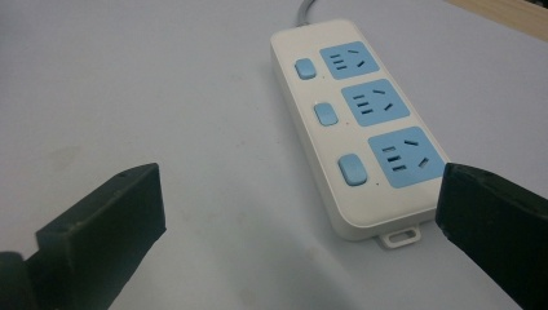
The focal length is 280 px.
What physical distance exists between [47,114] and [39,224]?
0.10 m

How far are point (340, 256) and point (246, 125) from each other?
112 millimetres

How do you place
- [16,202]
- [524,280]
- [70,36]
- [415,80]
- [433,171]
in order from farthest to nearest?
1. [70,36]
2. [415,80]
3. [16,202]
4. [433,171]
5. [524,280]

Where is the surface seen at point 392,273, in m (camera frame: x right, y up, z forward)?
(0.065, -0.065, 0.153)

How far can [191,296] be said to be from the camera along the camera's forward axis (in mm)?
152

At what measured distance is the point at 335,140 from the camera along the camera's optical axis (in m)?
0.17

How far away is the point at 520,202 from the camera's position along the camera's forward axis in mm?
66

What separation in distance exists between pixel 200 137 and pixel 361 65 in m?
0.13

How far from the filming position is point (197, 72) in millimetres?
246

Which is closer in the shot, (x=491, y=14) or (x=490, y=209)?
(x=490, y=209)

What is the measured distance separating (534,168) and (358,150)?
0.12m

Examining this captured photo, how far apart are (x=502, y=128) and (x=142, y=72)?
28.9 centimetres

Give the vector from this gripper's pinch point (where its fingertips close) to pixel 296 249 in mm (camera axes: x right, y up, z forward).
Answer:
(5, -49, 50)

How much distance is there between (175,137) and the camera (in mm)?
210

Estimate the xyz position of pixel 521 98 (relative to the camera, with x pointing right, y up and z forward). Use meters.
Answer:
(0.188, 0.042, 0.211)

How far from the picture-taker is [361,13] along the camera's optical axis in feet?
0.91

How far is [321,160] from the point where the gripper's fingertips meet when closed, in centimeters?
5.1

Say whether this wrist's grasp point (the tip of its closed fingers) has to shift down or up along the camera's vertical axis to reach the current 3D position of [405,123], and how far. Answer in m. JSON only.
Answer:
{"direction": "up", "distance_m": 0.025}

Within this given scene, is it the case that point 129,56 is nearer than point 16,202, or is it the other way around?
point 16,202

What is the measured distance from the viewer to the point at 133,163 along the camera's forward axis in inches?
7.87

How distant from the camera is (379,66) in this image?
0.20 m

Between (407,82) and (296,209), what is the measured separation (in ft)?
0.47

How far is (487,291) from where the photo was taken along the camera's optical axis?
146 mm

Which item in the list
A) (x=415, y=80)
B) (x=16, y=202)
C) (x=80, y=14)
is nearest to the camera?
(x=16, y=202)

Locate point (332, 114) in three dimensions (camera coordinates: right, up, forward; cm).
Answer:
(3.7, 2.5, 17.5)

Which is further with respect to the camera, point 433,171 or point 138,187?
point 433,171

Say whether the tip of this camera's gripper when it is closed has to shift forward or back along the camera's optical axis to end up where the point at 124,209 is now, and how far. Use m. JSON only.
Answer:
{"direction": "back", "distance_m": 0.041}
